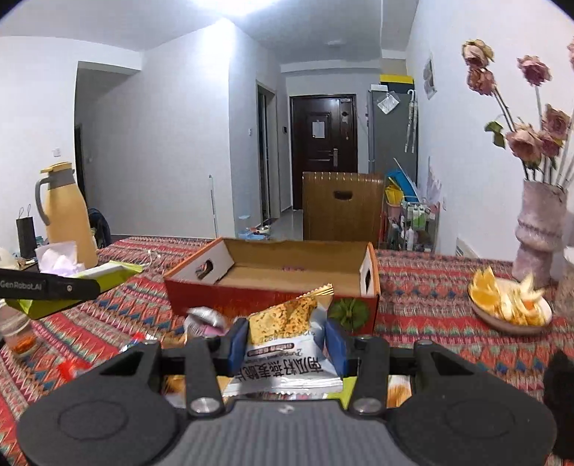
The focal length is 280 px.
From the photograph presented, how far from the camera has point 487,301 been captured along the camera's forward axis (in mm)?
361

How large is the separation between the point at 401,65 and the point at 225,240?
3.665m

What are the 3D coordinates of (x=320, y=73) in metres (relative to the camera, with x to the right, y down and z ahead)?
(0.581, -2.840, 4.255)

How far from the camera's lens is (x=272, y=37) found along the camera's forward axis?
3.062 metres

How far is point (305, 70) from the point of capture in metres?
4.200

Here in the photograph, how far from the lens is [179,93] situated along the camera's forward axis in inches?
110.24

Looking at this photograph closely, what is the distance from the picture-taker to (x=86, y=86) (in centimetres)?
315.5

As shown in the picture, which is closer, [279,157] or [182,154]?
[182,154]

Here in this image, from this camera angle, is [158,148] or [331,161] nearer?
[158,148]

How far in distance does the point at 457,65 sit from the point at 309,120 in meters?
3.660

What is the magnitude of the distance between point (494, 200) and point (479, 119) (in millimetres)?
425

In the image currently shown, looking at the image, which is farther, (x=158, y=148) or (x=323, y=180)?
(x=158, y=148)

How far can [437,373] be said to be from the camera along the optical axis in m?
0.061

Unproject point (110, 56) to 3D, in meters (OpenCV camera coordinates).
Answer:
(-2.142, -2.248, 2.332)

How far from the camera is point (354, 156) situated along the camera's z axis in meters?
4.600

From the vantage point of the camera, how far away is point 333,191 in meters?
1.286

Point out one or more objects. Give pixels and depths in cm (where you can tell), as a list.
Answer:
- orange peels (509,299): 33.1 cm
- ceiling light (227,1)

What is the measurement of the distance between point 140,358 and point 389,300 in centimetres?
44.3
